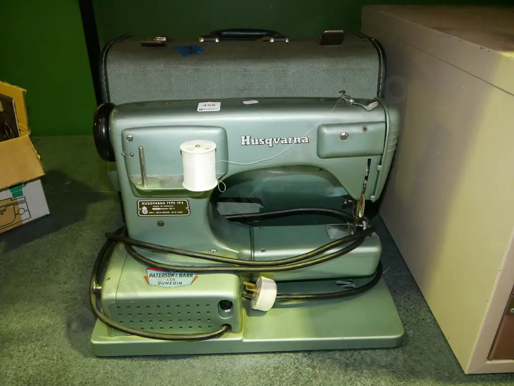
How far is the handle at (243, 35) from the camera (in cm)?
71.0
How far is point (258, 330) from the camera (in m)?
0.627
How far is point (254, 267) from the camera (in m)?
0.552
